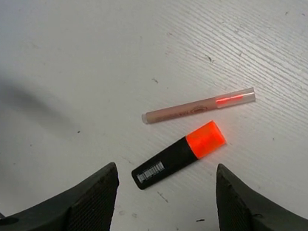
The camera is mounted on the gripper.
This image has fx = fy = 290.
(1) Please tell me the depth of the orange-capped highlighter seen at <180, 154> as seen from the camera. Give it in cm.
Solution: 28.9 cm
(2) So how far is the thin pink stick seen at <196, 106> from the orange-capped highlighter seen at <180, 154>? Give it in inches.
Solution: 2.0 in
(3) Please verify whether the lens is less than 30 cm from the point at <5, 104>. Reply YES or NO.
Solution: NO
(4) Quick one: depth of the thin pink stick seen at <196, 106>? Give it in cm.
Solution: 29.2 cm
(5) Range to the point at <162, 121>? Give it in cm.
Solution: 31.2 cm
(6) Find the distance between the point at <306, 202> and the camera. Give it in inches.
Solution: 10.3 in
